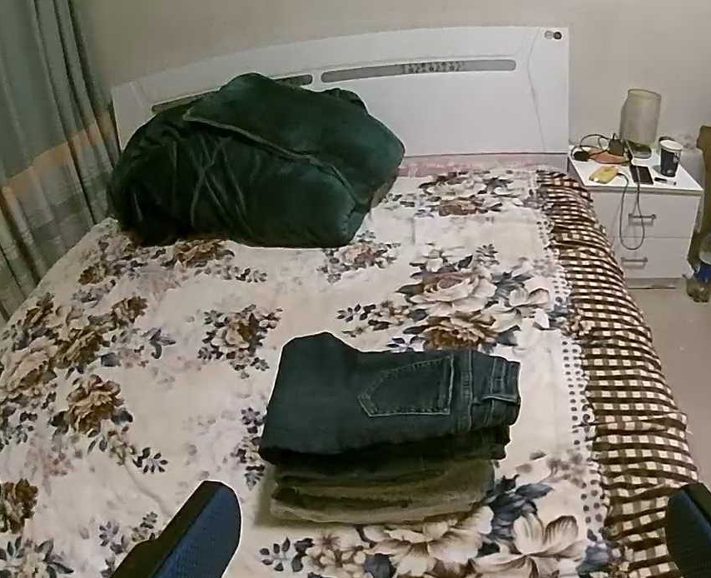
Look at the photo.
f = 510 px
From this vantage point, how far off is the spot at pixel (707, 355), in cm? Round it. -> Depth: 152 cm.
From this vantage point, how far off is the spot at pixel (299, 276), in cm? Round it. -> Depth: 134 cm.
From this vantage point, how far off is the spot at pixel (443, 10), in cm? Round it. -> Depth: 170 cm.
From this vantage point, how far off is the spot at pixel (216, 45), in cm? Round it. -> Depth: 188 cm.
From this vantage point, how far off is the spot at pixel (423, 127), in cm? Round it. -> Depth: 188 cm.
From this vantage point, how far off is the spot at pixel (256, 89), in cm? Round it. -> Depth: 166 cm.
